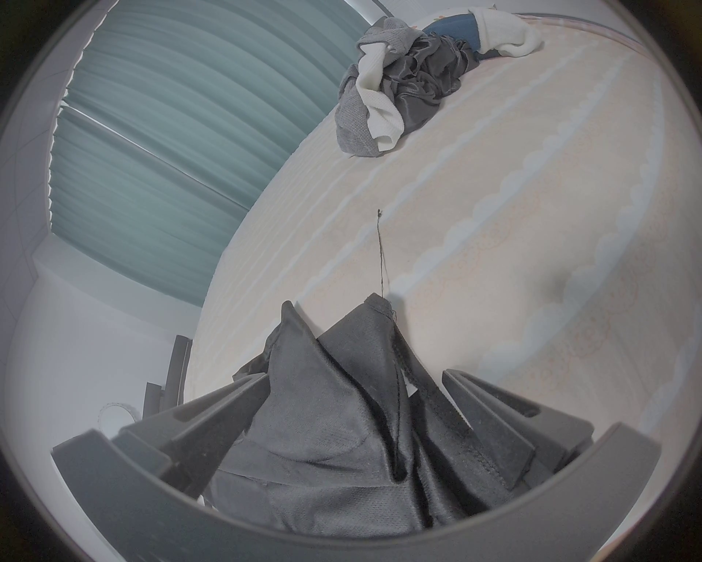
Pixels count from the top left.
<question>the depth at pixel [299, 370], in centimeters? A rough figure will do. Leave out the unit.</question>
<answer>16</answer>
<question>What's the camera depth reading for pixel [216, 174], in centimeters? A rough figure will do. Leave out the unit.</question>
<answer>120</answer>
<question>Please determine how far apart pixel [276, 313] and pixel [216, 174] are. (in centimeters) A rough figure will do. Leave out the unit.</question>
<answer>162</answer>
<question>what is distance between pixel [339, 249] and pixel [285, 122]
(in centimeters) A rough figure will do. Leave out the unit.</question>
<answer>148</answer>
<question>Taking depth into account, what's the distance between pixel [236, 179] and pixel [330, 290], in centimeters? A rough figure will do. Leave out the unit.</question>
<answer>164</answer>
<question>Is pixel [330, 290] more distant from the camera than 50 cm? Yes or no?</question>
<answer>no</answer>
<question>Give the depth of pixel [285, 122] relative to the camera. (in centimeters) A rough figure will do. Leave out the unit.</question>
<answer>108</answer>
